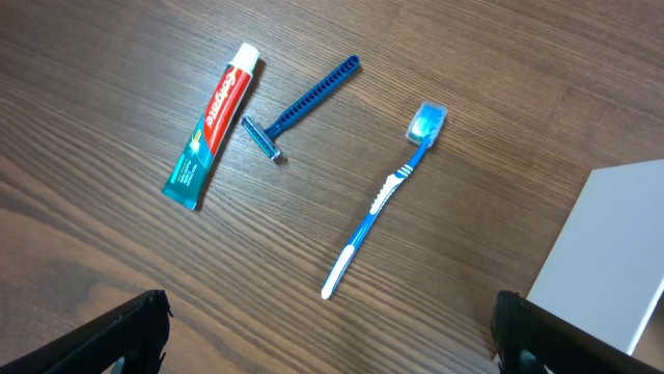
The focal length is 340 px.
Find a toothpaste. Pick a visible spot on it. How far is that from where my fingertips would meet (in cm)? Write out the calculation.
Where the fingertips would meet: pixel (328, 307), depth ≈ 9.5 cm
Toothpaste: pixel (183, 187), depth ≈ 28.1 cm
Forward = object depth - fingertip depth = 28.1 - 9.5 = 18.6 cm
Right of the fingertips ≈ -12.4 cm
Down from the fingertips ≈ -3.4 cm
Straight-line distance = √(forward² + right² + down²) = √(18.6² + (-12.4)² + (-3.4)²) = 22.6 cm
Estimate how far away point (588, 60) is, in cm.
29.5
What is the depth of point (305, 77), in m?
0.296
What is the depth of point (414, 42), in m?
0.297
